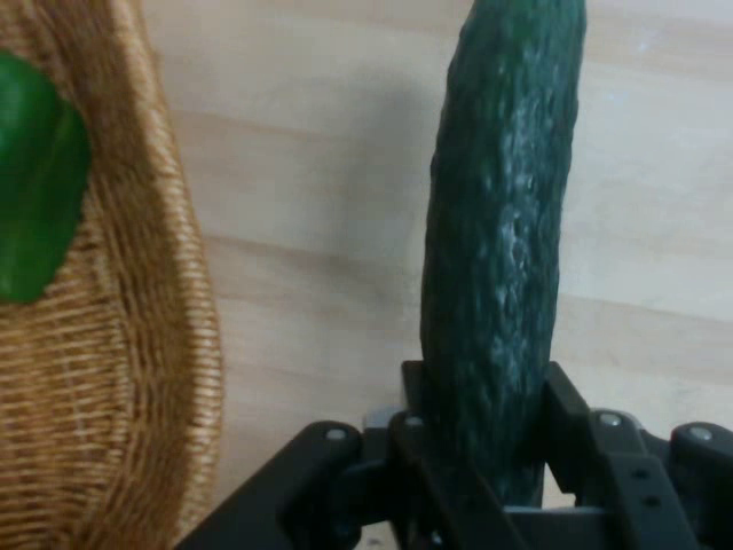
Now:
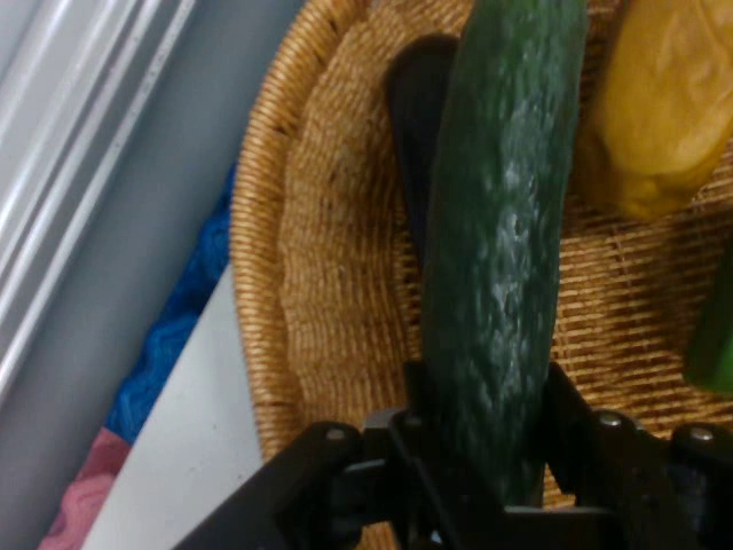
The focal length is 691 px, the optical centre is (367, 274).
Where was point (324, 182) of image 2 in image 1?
out of view
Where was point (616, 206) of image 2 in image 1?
out of view
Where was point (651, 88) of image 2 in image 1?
out of view
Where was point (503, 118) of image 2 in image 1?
moved
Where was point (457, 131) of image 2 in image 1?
moved
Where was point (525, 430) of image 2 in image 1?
moved
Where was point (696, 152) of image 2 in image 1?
out of view
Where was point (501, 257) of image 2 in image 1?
moved
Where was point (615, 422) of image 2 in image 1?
on the gripper
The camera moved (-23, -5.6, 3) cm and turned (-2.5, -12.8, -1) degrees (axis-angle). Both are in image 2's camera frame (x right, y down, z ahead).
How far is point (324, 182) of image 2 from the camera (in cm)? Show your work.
Match in image 1: out of view, so can't triangulate
Depth ≈ 27.0 cm
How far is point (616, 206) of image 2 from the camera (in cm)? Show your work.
Match in image 1: out of view, so can't triangulate
Depth ≈ 24.2 cm
